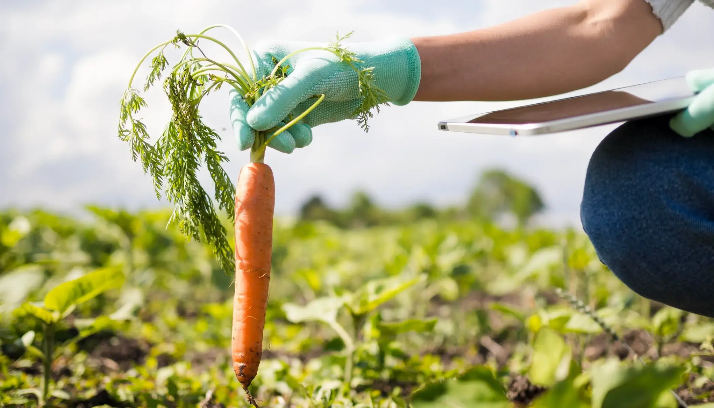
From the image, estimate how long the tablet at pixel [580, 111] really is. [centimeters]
21.3 cm
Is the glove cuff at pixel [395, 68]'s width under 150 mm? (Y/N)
Y
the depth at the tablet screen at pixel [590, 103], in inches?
26.5 in
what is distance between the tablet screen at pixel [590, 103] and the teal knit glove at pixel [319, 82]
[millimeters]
239 mm
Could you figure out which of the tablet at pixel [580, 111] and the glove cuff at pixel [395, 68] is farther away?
The glove cuff
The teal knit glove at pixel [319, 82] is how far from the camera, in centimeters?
70.9 cm
